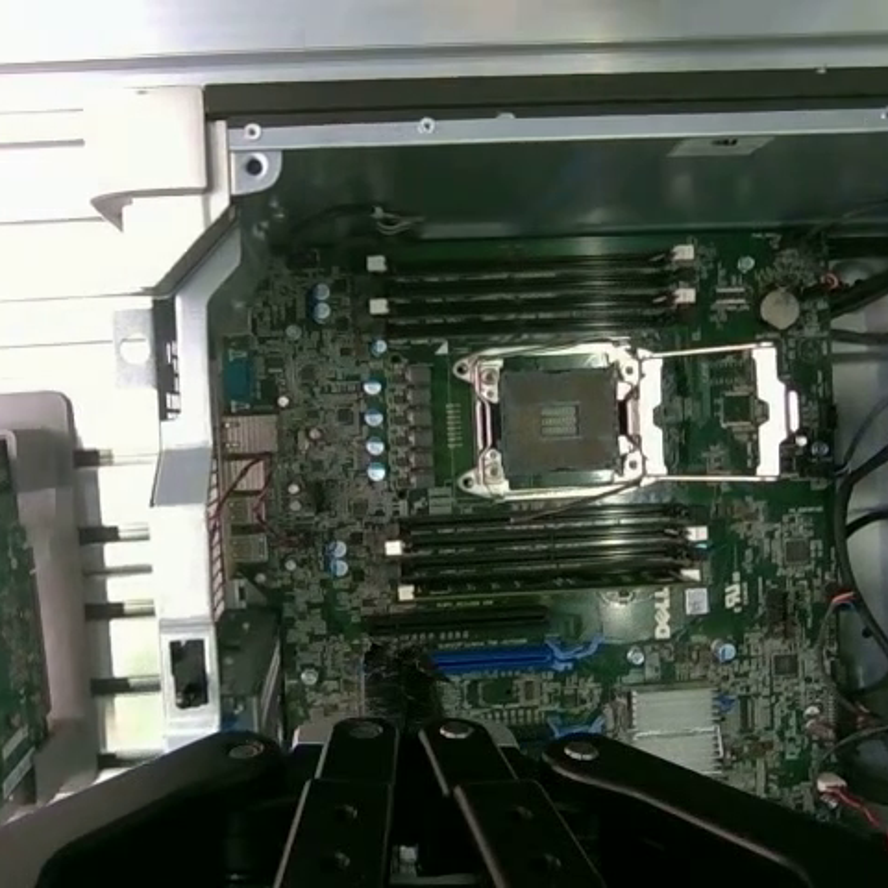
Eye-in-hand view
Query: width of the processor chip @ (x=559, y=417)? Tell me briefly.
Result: The processor chip @ (x=559, y=417): about 58 millimetres.
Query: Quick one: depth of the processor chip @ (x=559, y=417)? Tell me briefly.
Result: About 360 millimetres from the camera.
